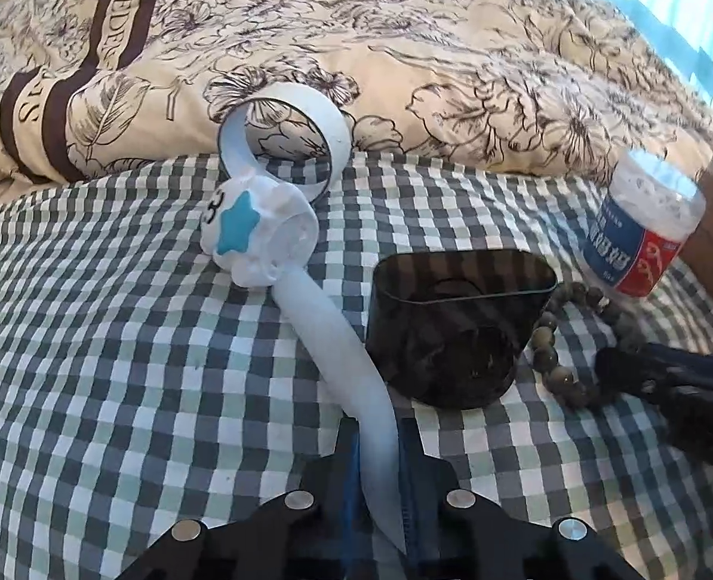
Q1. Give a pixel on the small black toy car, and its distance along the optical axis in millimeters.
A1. no small black toy car visible

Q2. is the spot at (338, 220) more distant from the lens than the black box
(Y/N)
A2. Y

